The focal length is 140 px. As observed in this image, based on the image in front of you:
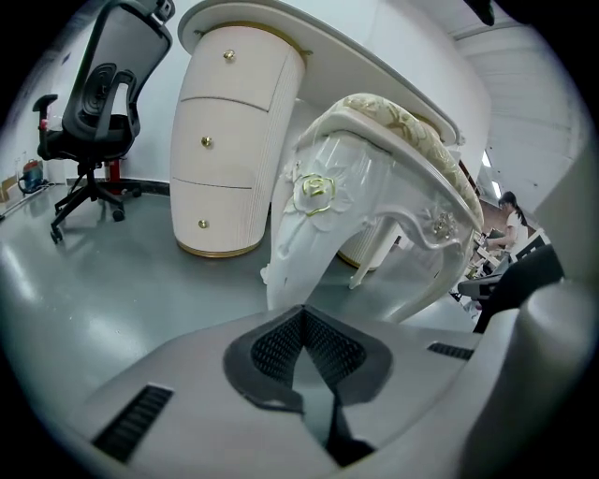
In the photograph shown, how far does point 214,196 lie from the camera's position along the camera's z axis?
1.095 ft

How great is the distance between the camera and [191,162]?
27.1 cm

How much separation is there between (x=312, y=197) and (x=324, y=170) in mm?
24

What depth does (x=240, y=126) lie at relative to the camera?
0.270m

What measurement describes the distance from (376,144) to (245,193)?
35.9cm

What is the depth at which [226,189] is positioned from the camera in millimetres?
339

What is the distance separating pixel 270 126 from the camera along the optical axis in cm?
32.3

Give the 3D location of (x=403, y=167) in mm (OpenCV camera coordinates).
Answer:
(96, -65, 107)

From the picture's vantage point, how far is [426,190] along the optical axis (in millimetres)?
125

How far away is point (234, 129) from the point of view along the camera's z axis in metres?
0.268

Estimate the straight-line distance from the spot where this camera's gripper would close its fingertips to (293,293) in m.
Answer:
0.020

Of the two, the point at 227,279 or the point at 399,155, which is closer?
the point at 399,155

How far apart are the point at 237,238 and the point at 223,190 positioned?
157 millimetres

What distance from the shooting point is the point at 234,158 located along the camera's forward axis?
30.7 cm

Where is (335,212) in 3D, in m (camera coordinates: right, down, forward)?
(0.026, -0.019, 0.105)

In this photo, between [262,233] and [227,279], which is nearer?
[227,279]

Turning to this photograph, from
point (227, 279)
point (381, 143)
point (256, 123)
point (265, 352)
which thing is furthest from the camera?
point (227, 279)

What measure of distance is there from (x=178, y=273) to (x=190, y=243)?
10.1 cm

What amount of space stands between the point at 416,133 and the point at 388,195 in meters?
0.064

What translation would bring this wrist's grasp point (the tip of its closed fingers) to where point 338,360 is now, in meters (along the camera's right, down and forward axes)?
(0.014, 0.020, -0.043)

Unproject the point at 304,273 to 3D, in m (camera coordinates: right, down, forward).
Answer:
(0.003, 0.031, 0.118)

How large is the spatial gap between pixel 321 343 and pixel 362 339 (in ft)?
0.113

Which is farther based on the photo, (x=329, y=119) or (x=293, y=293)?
(x=293, y=293)

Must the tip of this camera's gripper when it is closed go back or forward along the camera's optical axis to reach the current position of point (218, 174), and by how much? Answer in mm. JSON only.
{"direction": "forward", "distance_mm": 199}

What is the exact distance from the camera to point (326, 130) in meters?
0.098

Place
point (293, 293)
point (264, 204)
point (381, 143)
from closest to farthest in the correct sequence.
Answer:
point (381, 143) → point (293, 293) → point (264, 204)

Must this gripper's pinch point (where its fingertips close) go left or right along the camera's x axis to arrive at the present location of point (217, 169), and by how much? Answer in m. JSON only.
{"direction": "left", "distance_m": 0.215}
